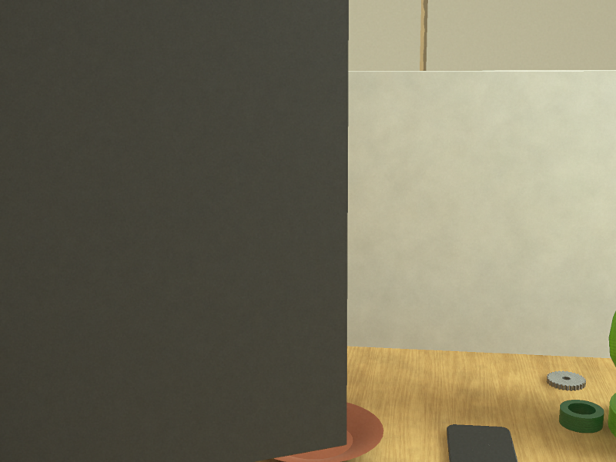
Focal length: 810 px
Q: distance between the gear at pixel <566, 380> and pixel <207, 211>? Straight line: 71 cm.
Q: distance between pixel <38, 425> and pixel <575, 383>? Straight line: 76 cm.
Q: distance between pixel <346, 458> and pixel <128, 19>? Straight line: 54 cm.
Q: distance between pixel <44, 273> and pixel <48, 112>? Straight line: 10 cm.
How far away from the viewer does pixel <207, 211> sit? Roughly 55 cm.
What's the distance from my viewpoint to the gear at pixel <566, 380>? About 108 cm from the camera.
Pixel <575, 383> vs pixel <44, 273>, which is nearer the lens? Pixel <44, 273> is nearer.
